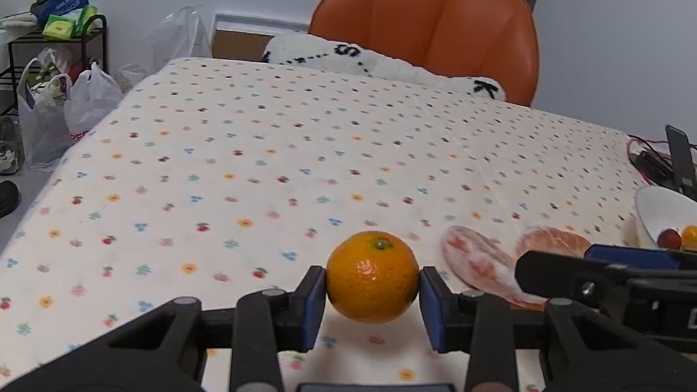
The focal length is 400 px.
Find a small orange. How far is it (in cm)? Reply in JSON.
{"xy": [371, 269], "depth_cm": 13.9}
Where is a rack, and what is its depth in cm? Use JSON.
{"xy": [80, 40], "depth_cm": 119.1}
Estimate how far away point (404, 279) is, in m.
0.142
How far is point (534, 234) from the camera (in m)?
0.253
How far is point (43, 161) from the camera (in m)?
1.170
